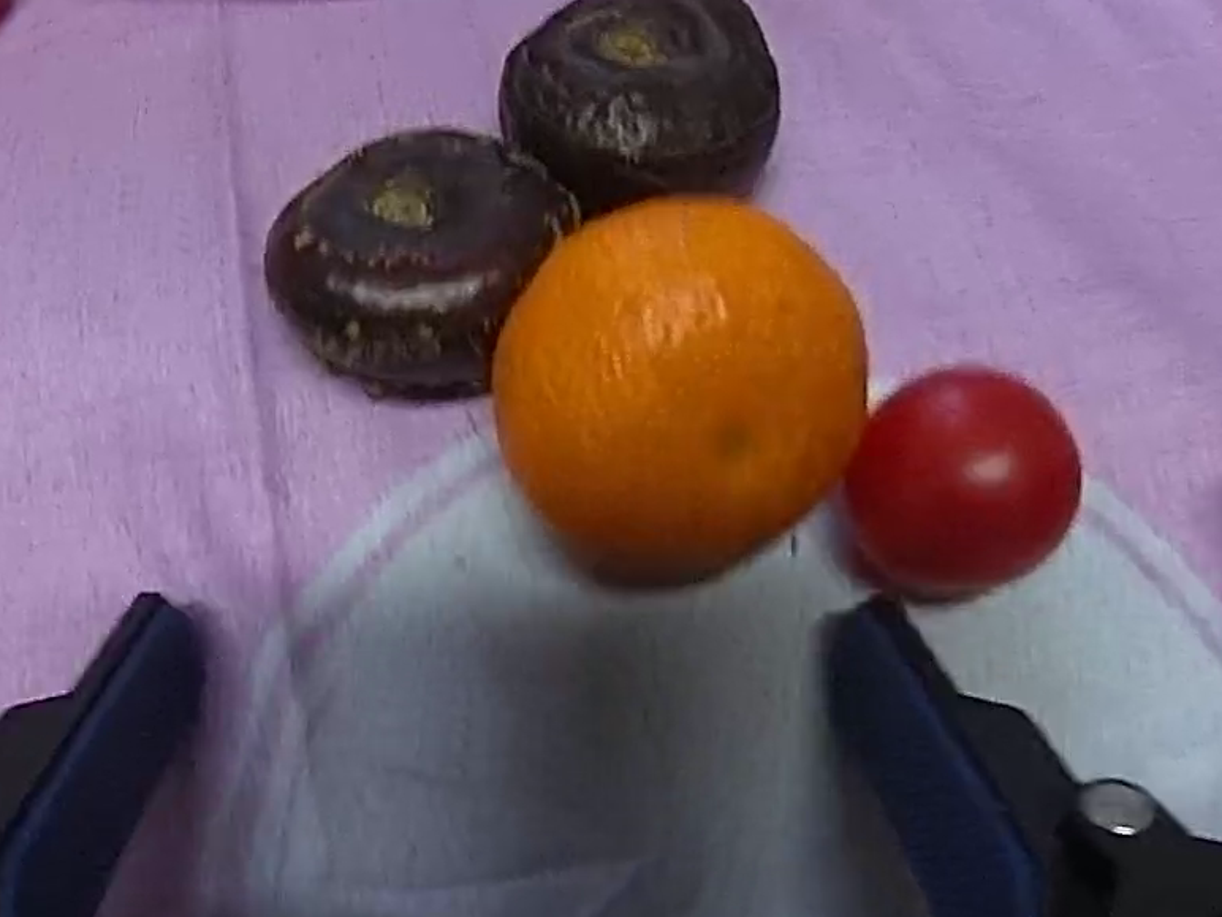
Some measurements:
Question: Once the picture is given a quarter turn to the right, is the orange at x=681, y=369 positioned higher or lower than the red tomato at x=963, y=485?
Answer: Higher

Question: With pixel columns counted from the left edge, is the red tomato at x=963, y=485's column minus the centre column positive or negative?
Answer: Positive

